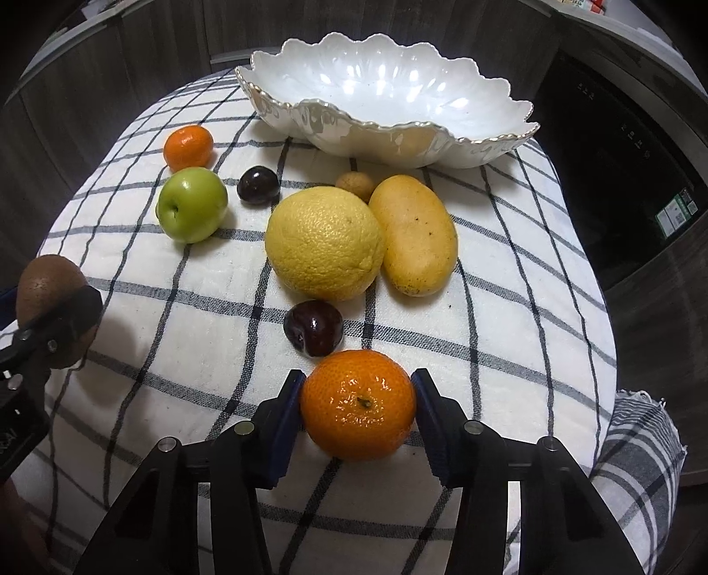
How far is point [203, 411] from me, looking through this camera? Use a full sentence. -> The distance between the lens and point [203, 411] is 12 cm.
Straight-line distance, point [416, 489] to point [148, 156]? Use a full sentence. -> A string stretched from point [416, 489] to point [148, 156] would measure 37 cm.
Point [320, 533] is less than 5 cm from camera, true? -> No
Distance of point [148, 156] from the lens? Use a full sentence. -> The camera sees point [148, 156] at a depth of 19 cm.
